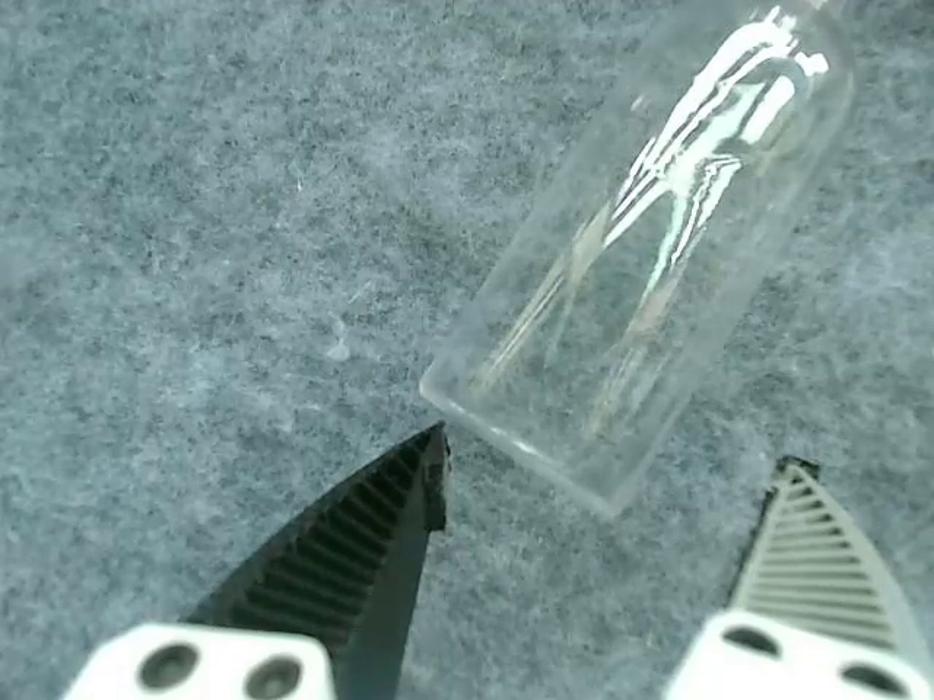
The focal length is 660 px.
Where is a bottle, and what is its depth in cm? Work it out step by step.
Pixel: (572, 363)
Endpoints: (566, 162), (759, 280)
Span in pixels = sqrt((759 - 566)^2 + (280 - 162)^2) = 226 px
Actual span ≈ 4.8 cm
Distance from the camera = focal length * actual span / span in pixels = 660 * 4.8 / 226 = 14.0 cm
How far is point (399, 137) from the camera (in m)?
0.147
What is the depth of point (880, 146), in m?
0.140
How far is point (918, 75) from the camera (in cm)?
14.1
